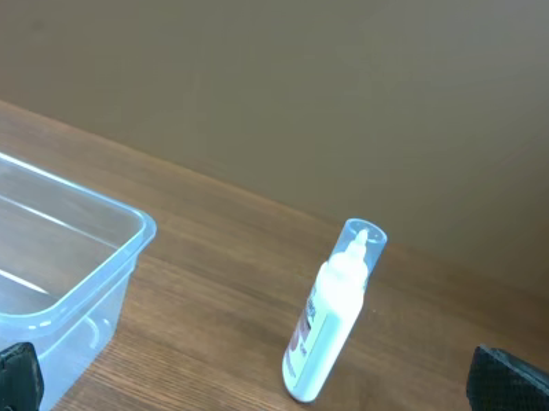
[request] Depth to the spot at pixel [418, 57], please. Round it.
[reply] approximately 21 in
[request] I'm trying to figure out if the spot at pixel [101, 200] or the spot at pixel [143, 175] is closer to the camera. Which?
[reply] the spot at pixel [101, 200]
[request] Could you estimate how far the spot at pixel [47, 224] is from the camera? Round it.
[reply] approximately 13 in
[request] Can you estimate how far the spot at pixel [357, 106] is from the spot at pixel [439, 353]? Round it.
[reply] approximately 12 in
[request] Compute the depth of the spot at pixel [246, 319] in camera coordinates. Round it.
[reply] approximately 16 in
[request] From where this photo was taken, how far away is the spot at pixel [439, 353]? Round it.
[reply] approximately 17 in
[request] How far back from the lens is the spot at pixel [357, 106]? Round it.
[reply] approximately 22 in
